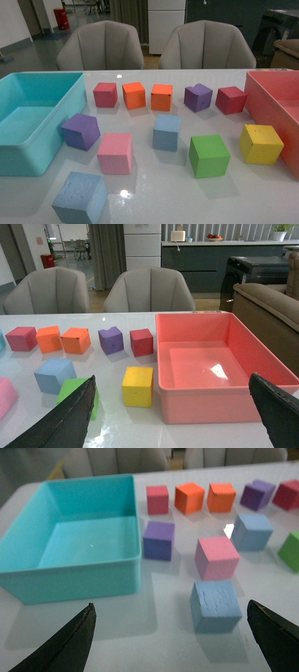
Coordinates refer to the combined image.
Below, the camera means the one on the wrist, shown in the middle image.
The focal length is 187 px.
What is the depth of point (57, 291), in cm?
105.1
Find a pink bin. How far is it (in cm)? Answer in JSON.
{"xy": [205, 403], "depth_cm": 32.9}
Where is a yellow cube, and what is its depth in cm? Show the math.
Pixel: (137, 386)
Opposite edges: (137, 367), (137, 406)
Span in pixels = 406 - 367 = 39 px
True span: about 8.5 cm
Depth = focal length * true span / span in pixels = 187 * 8.5 / 39 = 40.8 cm
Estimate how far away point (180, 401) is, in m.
0.33
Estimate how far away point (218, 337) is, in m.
0.62
